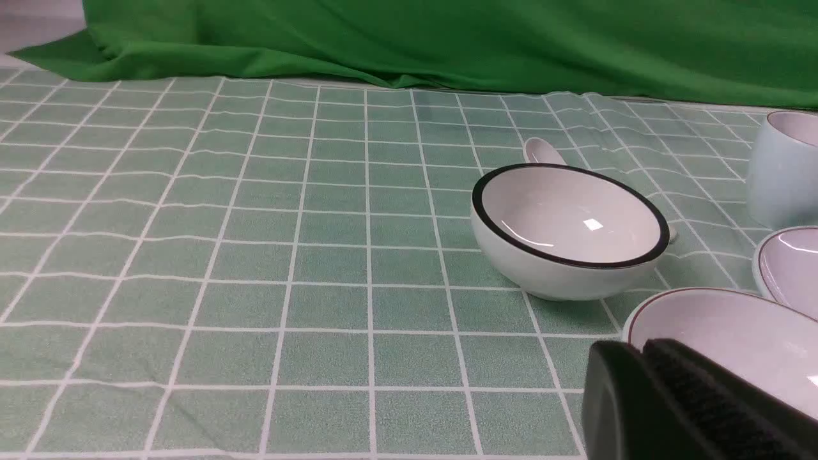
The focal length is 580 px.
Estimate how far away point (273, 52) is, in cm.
59.2
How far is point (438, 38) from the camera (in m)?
0.605
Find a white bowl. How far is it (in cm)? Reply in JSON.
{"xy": [572, 234], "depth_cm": 36.7}
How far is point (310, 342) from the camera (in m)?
0.304
